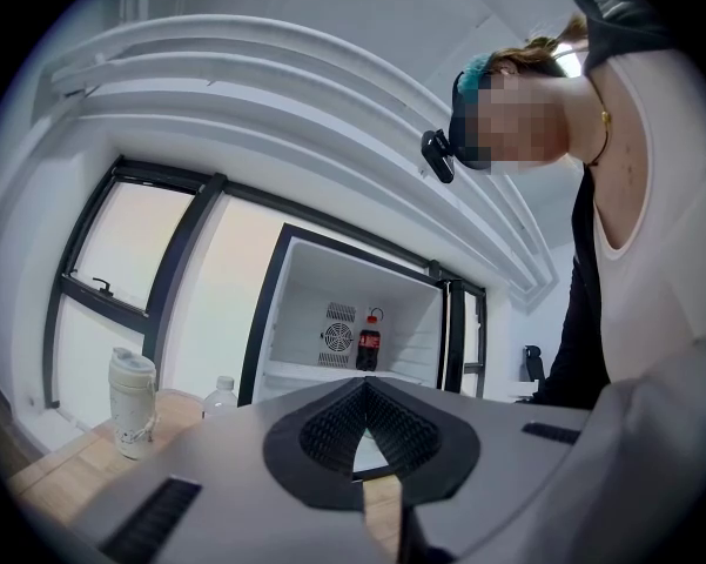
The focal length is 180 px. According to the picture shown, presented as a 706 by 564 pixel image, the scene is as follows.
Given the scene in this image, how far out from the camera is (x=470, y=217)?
3.786 feet

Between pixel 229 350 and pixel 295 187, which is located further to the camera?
pixel 295 187

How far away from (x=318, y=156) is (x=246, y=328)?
960mm

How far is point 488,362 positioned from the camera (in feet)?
4.80

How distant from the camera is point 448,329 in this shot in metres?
0.38

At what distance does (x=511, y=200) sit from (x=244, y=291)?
1.68m

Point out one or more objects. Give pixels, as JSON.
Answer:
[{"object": "small water bottle", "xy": [220, 397]}, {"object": "pale tumbler", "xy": [133, 402]}]

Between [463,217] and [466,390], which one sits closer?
[463,217]

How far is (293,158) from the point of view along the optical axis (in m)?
0.76

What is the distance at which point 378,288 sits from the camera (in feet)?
1.50

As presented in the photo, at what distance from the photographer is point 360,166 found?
3.099 feet

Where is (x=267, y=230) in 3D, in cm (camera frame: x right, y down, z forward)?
(-49.5, -29.6, 95.2)

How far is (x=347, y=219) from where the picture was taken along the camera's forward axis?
1.11 m

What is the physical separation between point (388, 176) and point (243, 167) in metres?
0.83

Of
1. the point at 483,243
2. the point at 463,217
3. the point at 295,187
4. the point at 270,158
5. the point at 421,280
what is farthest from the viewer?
the point at 483,243

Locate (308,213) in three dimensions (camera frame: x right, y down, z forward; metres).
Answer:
(-0.275, -0.423, 1.035)

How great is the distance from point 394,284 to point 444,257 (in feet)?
3.81

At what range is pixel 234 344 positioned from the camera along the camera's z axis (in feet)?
2.40
